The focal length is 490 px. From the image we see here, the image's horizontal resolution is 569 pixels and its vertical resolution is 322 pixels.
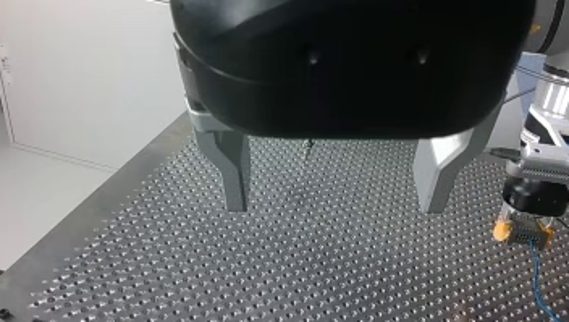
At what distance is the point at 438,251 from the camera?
27.18 inches

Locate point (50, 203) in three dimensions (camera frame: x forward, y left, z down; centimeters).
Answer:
(181.7, 84.8, 15.3)

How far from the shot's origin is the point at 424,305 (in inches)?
23.54

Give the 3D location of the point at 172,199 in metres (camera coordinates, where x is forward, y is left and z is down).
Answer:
(0.716, 0.162, 0.056)

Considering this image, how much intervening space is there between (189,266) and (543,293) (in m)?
0.46

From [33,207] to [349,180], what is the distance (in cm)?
139.7

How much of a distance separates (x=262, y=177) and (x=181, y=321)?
0.31 metres

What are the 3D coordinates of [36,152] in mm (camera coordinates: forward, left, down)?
(2065, 1020, -32)

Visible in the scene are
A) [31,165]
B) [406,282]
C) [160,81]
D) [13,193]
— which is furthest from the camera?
[31,165]

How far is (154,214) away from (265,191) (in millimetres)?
173

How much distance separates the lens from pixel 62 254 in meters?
0.60

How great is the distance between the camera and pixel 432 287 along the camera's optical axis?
2.053 ft

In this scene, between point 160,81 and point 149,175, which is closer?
point 149,175

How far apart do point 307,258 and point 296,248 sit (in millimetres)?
23

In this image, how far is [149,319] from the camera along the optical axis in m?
0.53

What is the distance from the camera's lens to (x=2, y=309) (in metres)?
0.52

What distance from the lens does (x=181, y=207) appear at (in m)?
0.70

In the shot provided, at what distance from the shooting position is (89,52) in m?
1.73

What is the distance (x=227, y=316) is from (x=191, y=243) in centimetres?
12.8

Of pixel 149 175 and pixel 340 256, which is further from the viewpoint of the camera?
pixel 149 175

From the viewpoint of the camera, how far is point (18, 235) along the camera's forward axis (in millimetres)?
1662

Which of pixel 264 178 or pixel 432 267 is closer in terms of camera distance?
pixel 432 267

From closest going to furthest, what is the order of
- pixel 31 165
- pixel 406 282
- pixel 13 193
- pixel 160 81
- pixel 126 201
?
1. pixel 406 282
2. pixel 126 201
3. pixel 160 81
4. pixel 13 193
5. pixel 31 165
